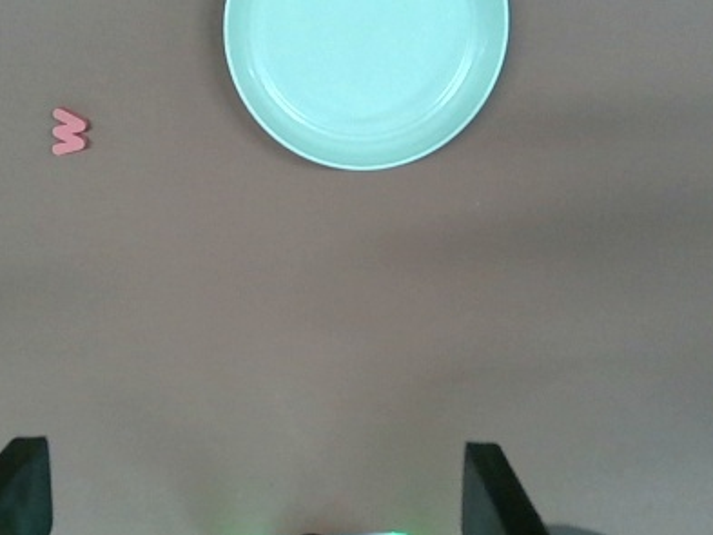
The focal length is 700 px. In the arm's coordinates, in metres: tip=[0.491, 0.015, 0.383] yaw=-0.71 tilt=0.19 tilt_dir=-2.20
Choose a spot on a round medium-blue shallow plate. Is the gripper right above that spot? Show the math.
Round medium-blue shallow plate: pixel (367, 13)
Going straight down, the gripper lands at: (281, 132)
Offset right in the image ≈ 0.063 m
Offset up in the image ≈ 0.083 m
Image right, in the arm's axes = (cos(yaw), sin(yaw)) = (cos(-0.71), sin(-0.71)) = (0.758, -0.652)
Image up, in the arm's axes = (-sin(yaw), cos(yaw)) = (0.652, 0.758)
Move = offset right × image right + offset up × image up = 0.063 × (0.758, -0.652) + 0.083 × (0.652, 0.758) = (0.102, 0.022) m
Goal = tip + move = (0.491, 0.015) + (0.102, 0.022) = (0.593, 0.037) m
Length of the move = √(0.102² + 0.022²) = 0.104 m
Lined up (within 0.02 m)? 0.104 ≥ 0.02, so no
